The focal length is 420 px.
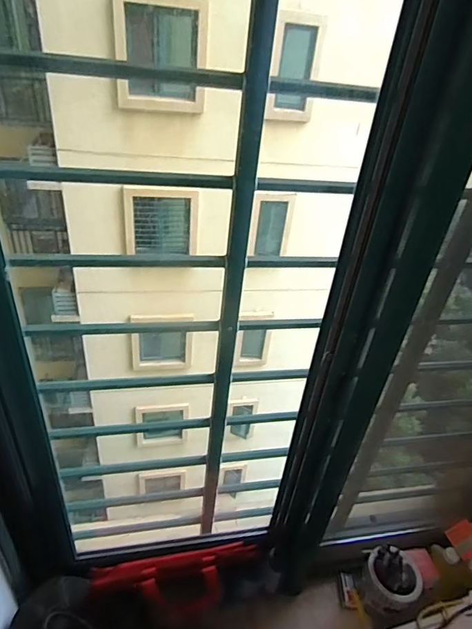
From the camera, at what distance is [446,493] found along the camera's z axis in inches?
43.14

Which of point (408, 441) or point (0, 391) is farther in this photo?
point (408, 441)

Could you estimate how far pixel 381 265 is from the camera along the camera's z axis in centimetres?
51.5

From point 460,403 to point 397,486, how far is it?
30.0 centimetres

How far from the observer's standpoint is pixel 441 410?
111.2 cm

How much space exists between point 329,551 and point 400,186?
2.878 ft

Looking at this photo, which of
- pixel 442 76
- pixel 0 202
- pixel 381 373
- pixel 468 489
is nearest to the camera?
pixel 442 76

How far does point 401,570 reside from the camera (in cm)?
90.7

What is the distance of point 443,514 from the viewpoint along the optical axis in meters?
1.094

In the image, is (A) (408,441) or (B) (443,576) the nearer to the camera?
(B) (443,576)

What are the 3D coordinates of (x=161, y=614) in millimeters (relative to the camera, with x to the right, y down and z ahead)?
(-152, 615, 852)

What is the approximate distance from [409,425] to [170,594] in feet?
2.430

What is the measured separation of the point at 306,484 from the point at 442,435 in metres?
0.516

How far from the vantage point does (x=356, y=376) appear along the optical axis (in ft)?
2.029

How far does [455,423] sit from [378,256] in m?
0.773

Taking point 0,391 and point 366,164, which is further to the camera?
point 0,391

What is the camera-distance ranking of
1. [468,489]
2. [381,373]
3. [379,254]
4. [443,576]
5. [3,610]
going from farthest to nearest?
[468,489], [443,576], [3,610], [381,373], [379,254]

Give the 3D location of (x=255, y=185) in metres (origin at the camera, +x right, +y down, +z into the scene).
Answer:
(0.025, -0.165, 0.532)

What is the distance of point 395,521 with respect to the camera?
1.142 metres

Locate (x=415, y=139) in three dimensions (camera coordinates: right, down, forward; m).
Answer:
(0.189, -0.184, 0.439)

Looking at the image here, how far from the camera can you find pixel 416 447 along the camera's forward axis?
114.5 cm

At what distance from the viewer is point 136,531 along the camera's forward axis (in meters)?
0.970

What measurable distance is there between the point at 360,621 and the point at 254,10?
3.844 feet
